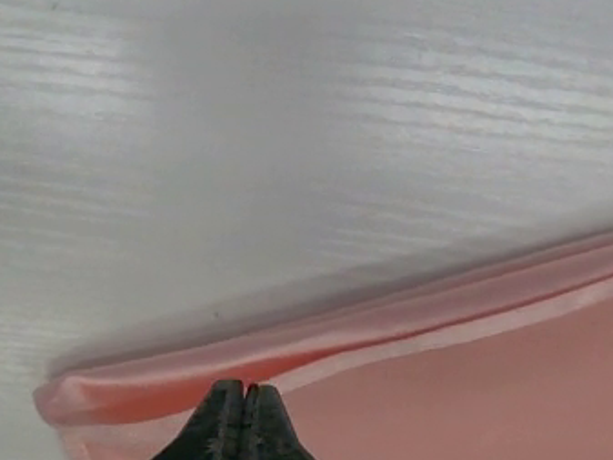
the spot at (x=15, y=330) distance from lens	9 inches
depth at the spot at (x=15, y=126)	8 inches
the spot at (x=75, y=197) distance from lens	8 inches
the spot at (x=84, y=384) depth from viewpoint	9 inches
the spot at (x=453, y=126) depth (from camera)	9 inches
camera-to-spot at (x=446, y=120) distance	9 inches
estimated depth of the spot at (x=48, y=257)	8 inches
